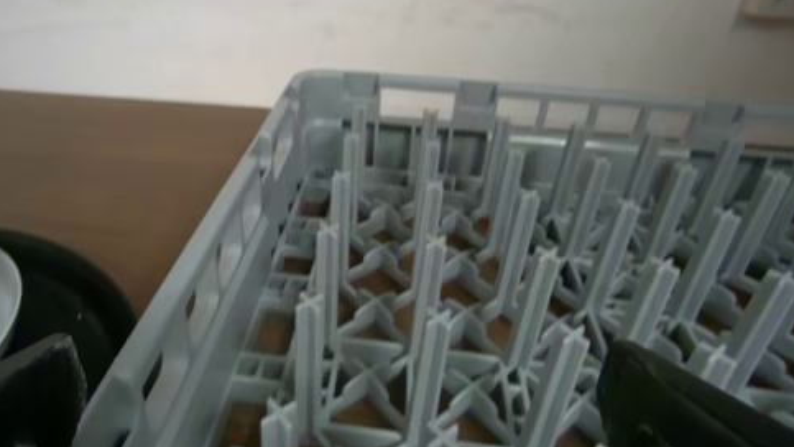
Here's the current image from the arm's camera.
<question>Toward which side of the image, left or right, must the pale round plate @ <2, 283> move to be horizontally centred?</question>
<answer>Right</answer>
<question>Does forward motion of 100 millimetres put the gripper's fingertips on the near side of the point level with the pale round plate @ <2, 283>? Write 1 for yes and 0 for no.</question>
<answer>1</answer>
